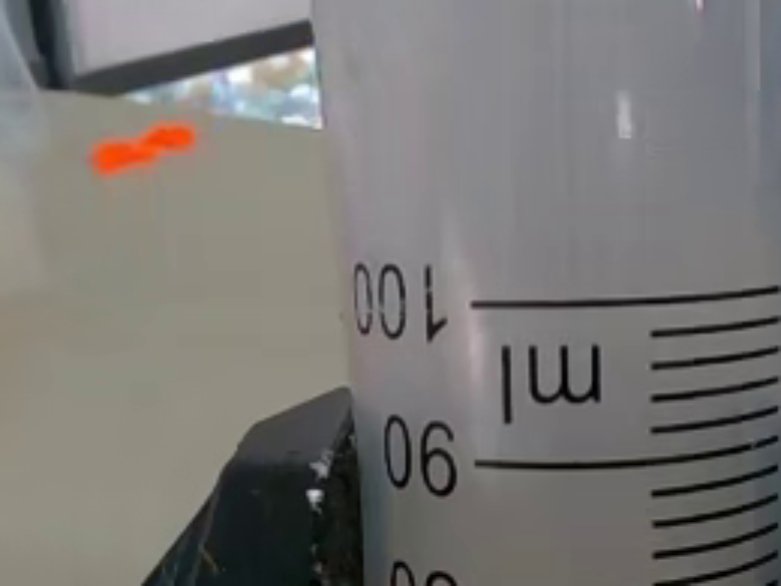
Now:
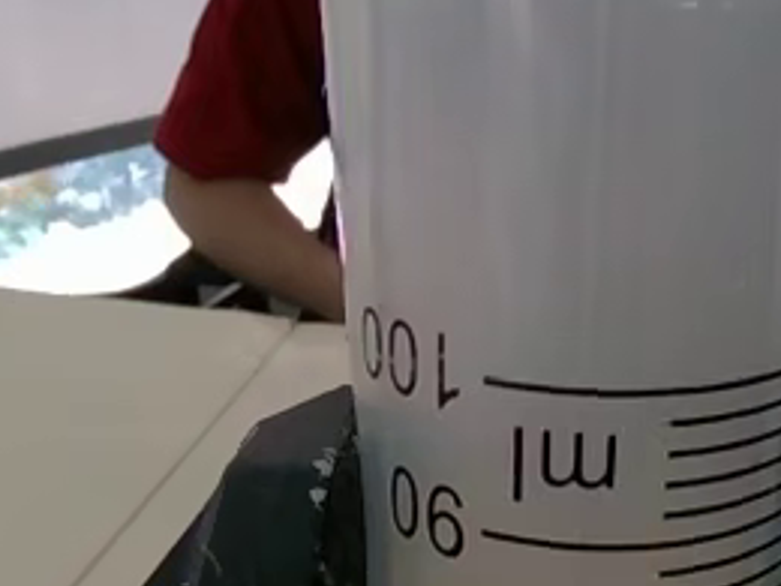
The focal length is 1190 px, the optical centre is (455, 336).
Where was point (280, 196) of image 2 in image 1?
hidden
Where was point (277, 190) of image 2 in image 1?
hidden
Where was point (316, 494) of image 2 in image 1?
on the gripper
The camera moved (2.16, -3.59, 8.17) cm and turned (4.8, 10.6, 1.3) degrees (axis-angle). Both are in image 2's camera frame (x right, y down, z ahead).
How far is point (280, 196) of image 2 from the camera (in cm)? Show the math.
Same point in image 1: hidden, so can't triangulate
Depth by eye ≈ 91.0 cm
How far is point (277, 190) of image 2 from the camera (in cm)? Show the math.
Same point in image 1: hidden, so can't triangulate
Depth by eye ≈ 91.4 cm
